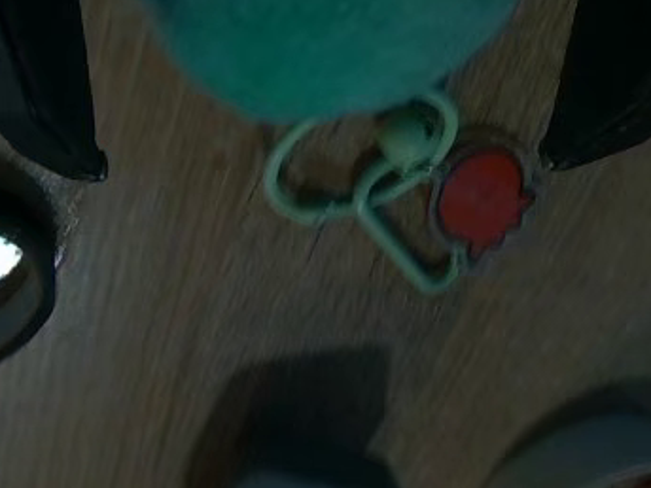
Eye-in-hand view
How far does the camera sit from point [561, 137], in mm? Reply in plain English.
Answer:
Measured from the camera, point [561, 137] is 105mm away.
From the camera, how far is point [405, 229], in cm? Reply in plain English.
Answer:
Measured from the camera, point [405, 229] is 20.1cm away.
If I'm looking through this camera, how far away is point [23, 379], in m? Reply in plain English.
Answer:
The distance from the camera to point [23, 379] is 0.188m.
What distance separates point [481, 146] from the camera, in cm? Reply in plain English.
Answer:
From the viewpoint of this photo, point [481, 146] is 19.2cm away.
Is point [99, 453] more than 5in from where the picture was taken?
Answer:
yes
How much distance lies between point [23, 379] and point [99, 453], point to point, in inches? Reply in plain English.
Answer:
Point [99, 453] lies at a distance from point [23, 379] of about 1.5in.
